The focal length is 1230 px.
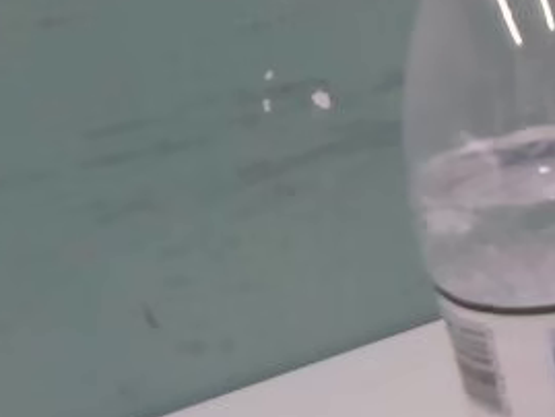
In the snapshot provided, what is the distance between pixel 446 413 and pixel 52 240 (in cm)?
19.0

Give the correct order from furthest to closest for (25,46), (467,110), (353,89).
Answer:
(353,89) → (25,46) → (467,110)

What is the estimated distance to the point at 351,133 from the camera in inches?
23.28

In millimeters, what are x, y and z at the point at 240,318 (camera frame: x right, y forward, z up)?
(-18, 594, -53)

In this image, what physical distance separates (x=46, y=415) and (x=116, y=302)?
0.207ft

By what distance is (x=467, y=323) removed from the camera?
0.990 ft

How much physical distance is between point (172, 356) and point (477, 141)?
32.3cm

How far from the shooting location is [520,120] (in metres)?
0.287

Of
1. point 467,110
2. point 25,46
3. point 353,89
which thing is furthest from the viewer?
point 353,89

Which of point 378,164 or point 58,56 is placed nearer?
point 58,56

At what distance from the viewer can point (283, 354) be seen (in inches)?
23.77

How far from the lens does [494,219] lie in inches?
11.39

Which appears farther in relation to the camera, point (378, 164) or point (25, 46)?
point (378, 164)

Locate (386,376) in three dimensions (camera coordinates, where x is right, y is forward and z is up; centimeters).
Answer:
(5.0, 57.1, -7.7)

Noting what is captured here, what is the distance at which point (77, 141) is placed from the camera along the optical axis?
554mm

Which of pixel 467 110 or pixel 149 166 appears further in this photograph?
pixel 149 166

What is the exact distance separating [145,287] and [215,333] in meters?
0.042

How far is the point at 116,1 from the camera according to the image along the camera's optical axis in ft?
1.793

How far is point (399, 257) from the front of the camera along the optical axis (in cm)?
61.1

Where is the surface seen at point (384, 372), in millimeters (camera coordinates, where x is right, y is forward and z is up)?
(49, 577, -76)

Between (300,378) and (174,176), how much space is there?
4.49 inches

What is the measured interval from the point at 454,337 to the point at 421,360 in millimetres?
272

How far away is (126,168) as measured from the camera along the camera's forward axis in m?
0.563
